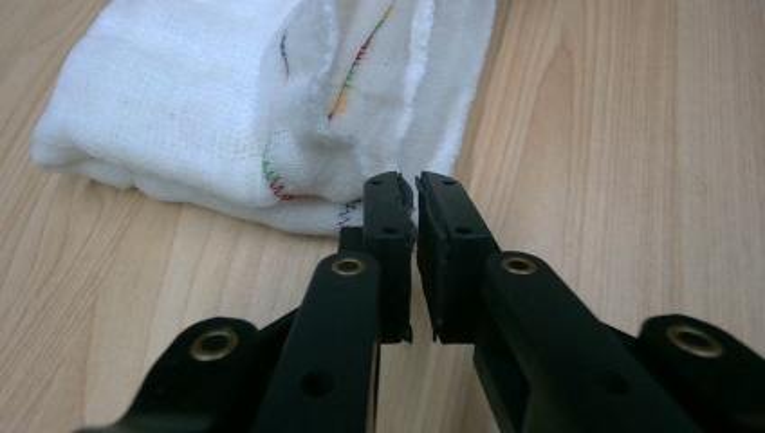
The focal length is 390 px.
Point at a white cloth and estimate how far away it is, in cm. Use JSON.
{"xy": [235, 105], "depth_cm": 11.7}
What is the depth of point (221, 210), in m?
0.132
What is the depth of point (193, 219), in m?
0.137
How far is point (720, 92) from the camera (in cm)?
13.2
